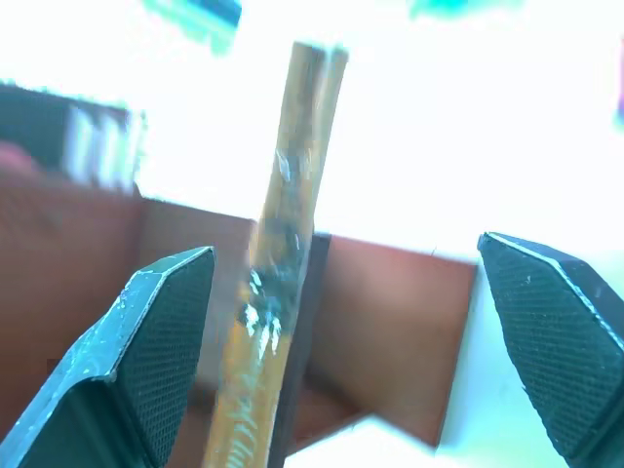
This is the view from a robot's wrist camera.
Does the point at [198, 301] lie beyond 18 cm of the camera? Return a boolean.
False
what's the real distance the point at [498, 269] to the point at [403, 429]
20.3 cm
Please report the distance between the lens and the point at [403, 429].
25.5 cm
